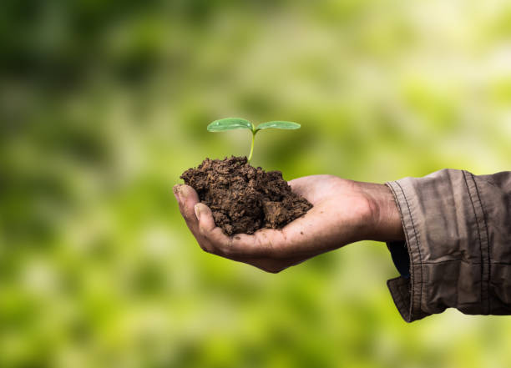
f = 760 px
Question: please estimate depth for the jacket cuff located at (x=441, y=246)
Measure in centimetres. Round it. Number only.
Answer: 65

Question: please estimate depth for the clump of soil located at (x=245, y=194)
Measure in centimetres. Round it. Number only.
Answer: 67

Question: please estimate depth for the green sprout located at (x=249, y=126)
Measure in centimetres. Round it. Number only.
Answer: 71

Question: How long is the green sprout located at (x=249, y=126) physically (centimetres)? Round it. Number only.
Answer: 8

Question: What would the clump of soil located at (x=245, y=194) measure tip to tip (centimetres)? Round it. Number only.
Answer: 12

